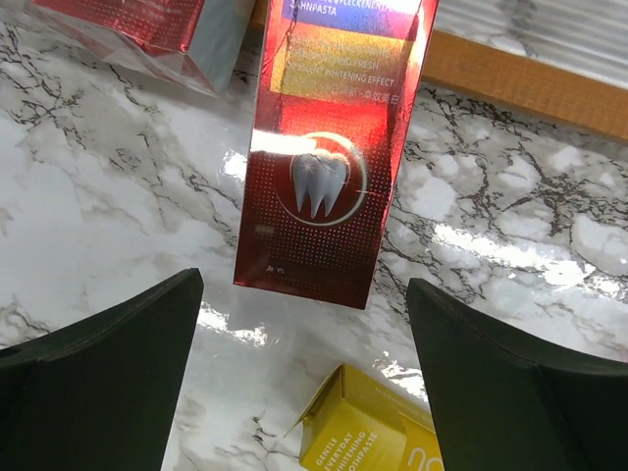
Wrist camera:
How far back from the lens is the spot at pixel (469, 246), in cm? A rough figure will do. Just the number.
19
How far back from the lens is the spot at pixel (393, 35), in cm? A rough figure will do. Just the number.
13
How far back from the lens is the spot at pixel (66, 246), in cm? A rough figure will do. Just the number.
20
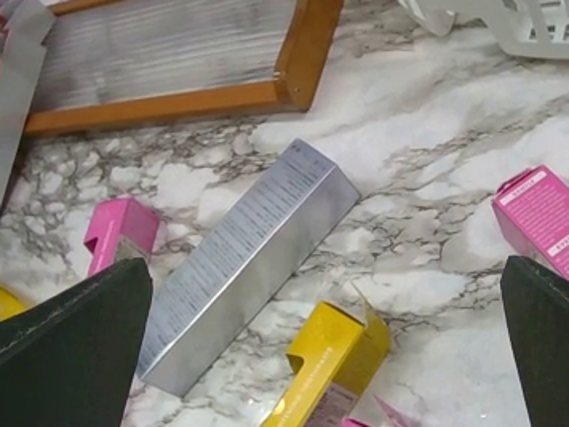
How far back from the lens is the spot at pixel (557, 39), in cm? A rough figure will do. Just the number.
34
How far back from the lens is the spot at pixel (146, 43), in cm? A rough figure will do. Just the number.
63
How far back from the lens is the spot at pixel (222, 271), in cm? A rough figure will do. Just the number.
38
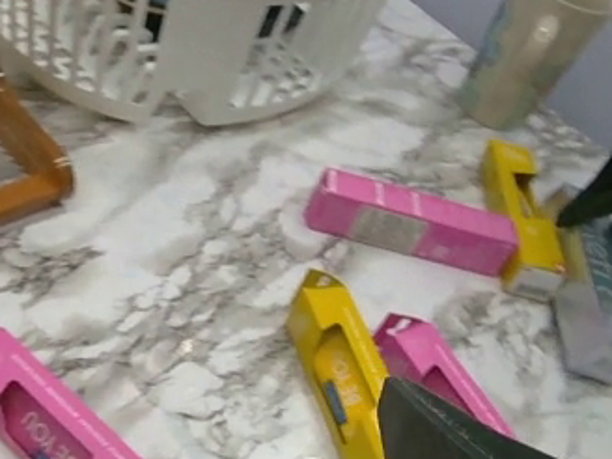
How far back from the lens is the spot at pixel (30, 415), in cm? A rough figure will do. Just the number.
36
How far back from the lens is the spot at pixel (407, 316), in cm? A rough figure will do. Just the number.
49
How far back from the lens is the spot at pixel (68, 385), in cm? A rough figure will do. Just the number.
41
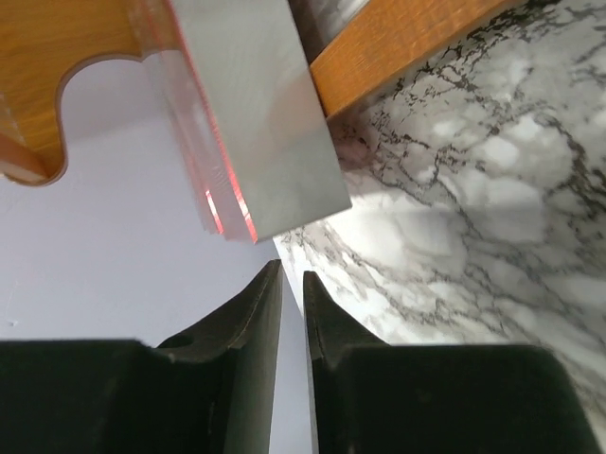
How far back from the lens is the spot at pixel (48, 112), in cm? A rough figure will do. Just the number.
25
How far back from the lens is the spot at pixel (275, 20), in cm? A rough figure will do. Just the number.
13
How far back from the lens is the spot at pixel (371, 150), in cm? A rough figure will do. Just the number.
16
